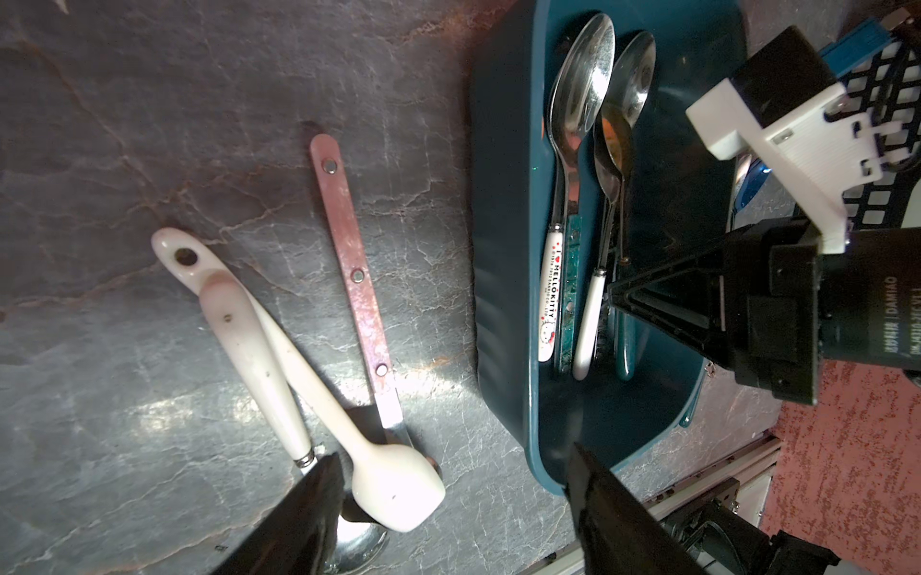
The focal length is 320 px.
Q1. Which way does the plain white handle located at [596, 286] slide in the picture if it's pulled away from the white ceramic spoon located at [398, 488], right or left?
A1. Right.

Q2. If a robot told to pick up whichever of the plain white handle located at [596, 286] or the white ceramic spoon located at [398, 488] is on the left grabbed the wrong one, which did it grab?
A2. The plain white handle.

